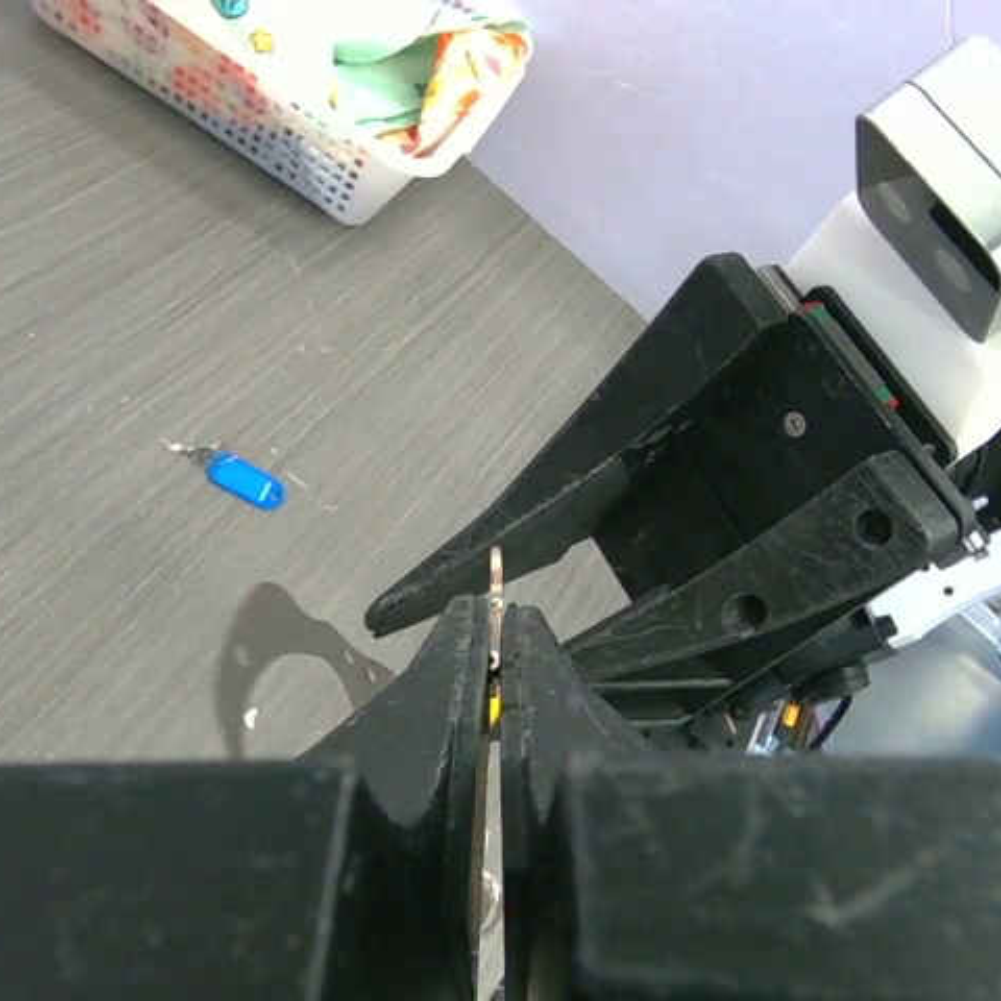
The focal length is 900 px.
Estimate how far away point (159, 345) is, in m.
0.56
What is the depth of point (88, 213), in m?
0.58
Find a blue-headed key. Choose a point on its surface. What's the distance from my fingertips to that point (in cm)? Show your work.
Where the fingertips would meet: at (489, 614), depth: about 14.9 cm
Blue-headed key: at (226, 468), depth: about 54.1 cm
Forward = object depth - fingertip depth = 54.1 - 14.9 = 39.2 cm
Right of the fingertips: about -16.4 cm
Down from the fingertips: about -4.1 cm
Distance = sqrt(forward^2 + right^2 + down^2) = sqrt(39.2^2 + (-16.4)^2 + (-4.1)^2) = 42.7 cm
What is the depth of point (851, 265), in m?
0.20
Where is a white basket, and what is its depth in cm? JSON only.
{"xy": [347, 172], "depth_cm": 62.8}
